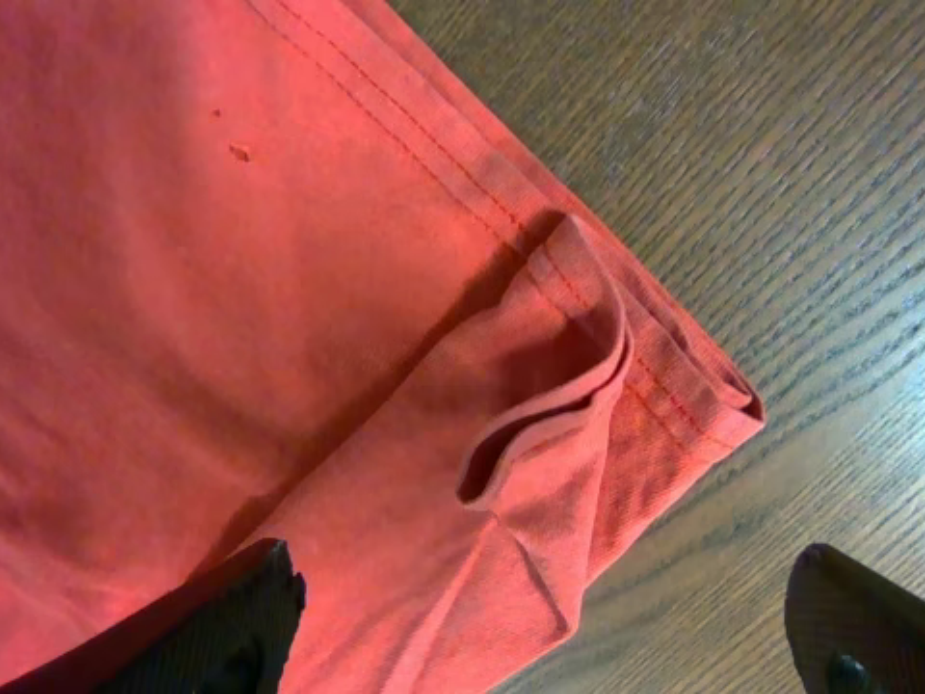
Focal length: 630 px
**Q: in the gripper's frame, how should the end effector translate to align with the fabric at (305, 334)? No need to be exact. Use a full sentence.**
The end effector points straight at the fabric after shifting 62mm left and 7mm up.

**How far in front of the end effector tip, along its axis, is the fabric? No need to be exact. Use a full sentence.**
In the pointing direction, the distance still to close between the jaws and the fabric is 76mm.

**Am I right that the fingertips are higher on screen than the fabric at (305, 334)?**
No.

